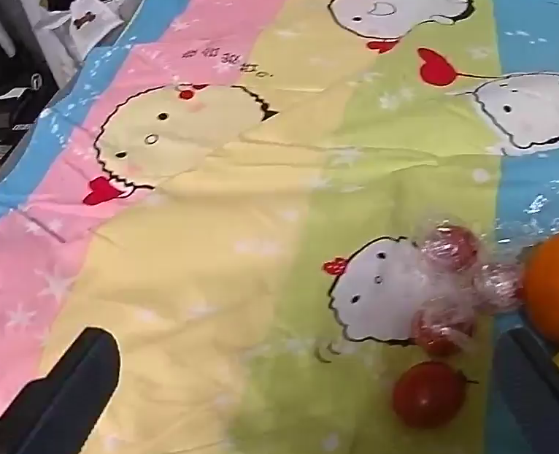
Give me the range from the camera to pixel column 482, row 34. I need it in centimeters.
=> 39.6 cm.
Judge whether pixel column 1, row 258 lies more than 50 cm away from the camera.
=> No
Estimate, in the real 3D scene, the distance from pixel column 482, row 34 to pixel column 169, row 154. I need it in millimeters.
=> I'd say 330 mm.
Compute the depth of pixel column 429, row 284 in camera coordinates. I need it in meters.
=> Its depth is about 0.243 m.
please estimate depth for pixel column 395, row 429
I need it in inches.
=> I'd estimate 7.5 in.
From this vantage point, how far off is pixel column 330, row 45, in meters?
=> 0.413 m, roughly.
